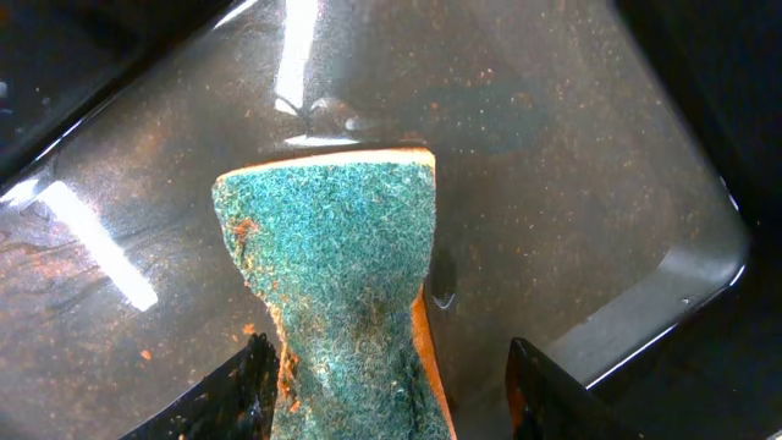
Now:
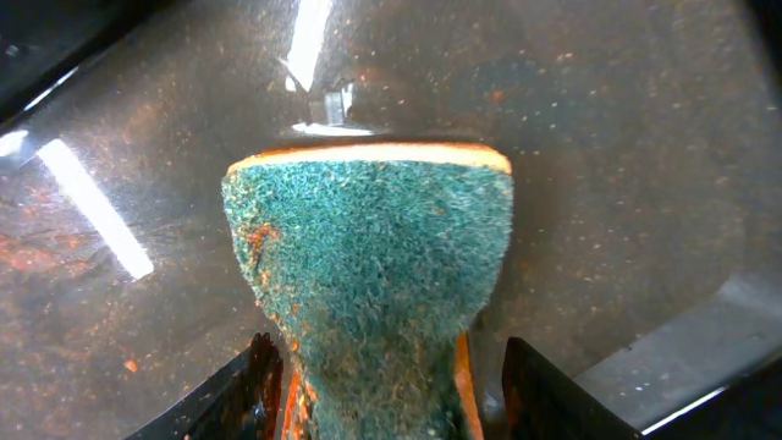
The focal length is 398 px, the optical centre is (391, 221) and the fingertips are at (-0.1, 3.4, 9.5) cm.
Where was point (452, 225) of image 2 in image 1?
[391, 209]
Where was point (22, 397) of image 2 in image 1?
[55, 389]
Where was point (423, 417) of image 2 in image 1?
[384, 369]
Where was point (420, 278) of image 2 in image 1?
[370, 253]
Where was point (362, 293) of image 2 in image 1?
[324, 266]
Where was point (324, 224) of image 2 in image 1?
[291, 214]
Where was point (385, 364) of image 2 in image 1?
[348, 324]
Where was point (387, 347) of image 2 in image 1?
[348, 309]
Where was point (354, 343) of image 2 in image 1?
[321, 307]
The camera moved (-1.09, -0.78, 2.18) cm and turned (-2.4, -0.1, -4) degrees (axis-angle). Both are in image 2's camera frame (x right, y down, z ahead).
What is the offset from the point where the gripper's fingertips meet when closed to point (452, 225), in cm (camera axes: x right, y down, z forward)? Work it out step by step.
In image 1: (391, 209)
Lens distortion: small
With the camera's turn undone = (391, 209) rotated by (2.4, 0.1, 4) degrees = (393, 192)
Shift in x = 393 - 452 = -59 px
Pixels from centre = 393 - 391 = 2 px
Depth = (focal length · move right - pixels from centre · move ahead) / shift = (398 · (-1.09) - 2 · 2.18) / (-59) = (-433.82 - 4.36) / (-59) = -438.18 / (-59) = 7.4 cm
Right of the camera = (x - centre x) · depth / focal length = (452 - 391) · 7.4 / 398 = 1.1 cm
Down from the camera = (y - centre y) · depth / focal length = (225 - 221) · 7.4 / 398 = 0.1 cm
From the fingertips = (right, down, depth) - fingertips = (1.1, 0.1, 7.4) - (-0.1, 3.4, 9.5) = (1.2, -3.3, -2.1) cm
Between the fingers? no
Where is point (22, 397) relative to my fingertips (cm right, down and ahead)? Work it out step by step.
In image 1: (55, 389)
Lens distortion: small
With the camera's turn undone = (55, 389) rotated by (2.4, 0.1, 4) degrees = (51, 346)
Shift in y = 346 - 397 = -51 px
Pixels from centre = 346 - 221 = 125 px
Depth = (focal length · move down - pixels from centre · move ahead) / shift = (398 · (-0.78) - 125 · 2.18) / (-51) = (-310.44 - 272.5) / (-51) = -582.94 / (-51) = 11.4 cm
Right of the camera = (x - centre x) · depth / focal length = (22 - 391) · 11.4 / 398 = -10.6 cm
Down from the camera = (y - centre y) · depth / focal length = (397 - 221) · 11.4 / 398 = 5.0 cm
From the fingertips = (right, down, depth) - fingertips = (-10.6, 5.0, 11.4) - (-0.1, 3.4, 9.5) = (-10.5, 1.6, 1.9) cm
Between the fingers? no
